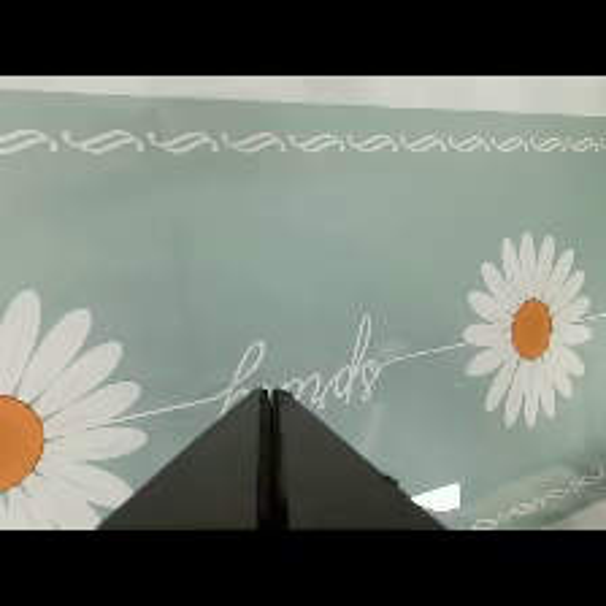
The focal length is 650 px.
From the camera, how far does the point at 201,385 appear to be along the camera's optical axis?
0.289m

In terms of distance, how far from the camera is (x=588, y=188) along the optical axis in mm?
424

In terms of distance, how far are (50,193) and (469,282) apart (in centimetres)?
23.3

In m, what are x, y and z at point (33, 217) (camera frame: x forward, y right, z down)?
(0.249, -0.095, -0.037)

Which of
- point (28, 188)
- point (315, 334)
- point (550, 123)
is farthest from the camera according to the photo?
point (550, 123)

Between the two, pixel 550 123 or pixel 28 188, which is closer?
pixel 28 188

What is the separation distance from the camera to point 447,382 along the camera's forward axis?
1.206 ft

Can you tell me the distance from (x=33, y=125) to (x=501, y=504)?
331mm

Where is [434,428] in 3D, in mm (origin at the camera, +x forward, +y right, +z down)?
(364, 85, 65)

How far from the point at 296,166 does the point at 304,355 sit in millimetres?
91

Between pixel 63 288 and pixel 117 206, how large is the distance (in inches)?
1.56

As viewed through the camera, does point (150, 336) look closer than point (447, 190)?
Yes

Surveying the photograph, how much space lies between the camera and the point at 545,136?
39.9cm

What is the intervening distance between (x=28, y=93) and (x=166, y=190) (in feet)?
0.210

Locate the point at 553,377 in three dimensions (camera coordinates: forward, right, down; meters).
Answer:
(0.416, 0.173, 0.041)

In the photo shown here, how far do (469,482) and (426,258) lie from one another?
136mm

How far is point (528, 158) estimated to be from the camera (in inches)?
15.47

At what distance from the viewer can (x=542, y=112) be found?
0.397 m

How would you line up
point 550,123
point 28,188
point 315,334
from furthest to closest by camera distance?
point 550,123
point 315,334
point 28,188

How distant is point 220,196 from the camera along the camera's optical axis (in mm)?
290

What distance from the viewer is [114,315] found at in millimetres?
268

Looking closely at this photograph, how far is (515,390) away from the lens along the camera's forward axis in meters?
0.398
